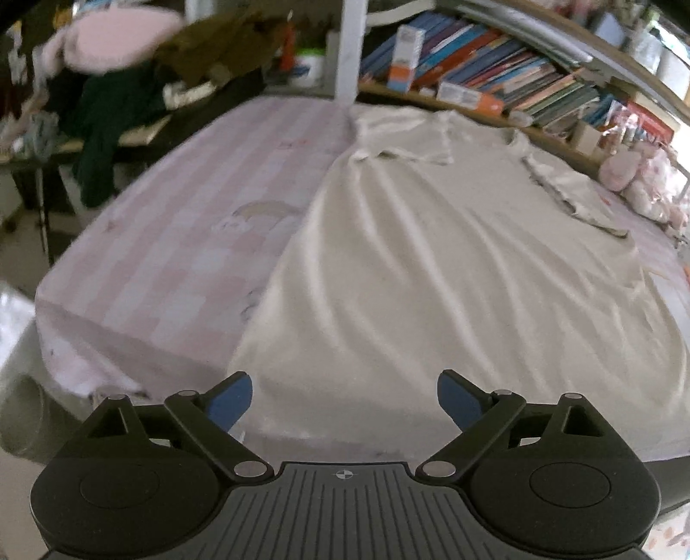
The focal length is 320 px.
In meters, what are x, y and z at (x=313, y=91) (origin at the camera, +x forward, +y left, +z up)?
(0.616, 0.073, 0.460)

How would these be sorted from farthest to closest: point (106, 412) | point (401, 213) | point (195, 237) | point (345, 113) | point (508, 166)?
1. point (345, 113)
2. point (508, 166)
3. point (401, 213)
4. point (195, 237)
5. point (106, 412)

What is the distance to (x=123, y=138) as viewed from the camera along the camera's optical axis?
1.305 ft

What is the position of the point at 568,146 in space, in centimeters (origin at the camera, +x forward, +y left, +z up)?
(55.4, -51.1, 34.9)

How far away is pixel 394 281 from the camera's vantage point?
0.253 meters

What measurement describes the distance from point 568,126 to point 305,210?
0.697 m

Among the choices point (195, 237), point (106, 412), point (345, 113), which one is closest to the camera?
point (106, 412)

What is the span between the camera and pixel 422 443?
17.6 cm

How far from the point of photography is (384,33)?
53.2 centimetres

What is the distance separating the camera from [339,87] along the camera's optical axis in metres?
0.553

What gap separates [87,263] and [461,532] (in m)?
0.344

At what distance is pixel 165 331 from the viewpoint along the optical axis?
0.209 m

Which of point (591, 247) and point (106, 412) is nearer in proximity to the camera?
point (106, 412)

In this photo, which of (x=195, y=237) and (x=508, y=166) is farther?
(x=508, y=166)

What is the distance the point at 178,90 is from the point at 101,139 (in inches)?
6.30

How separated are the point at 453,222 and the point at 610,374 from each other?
223mm

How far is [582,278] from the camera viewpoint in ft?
0.948

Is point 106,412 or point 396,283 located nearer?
point 106,412

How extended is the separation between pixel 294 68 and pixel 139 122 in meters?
0.355

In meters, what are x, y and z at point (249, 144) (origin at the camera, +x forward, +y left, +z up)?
(0.406, 0.136, 0.217)

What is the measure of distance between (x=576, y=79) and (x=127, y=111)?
923 mm

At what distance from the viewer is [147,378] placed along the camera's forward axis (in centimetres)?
19.8

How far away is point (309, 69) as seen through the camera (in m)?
0.576
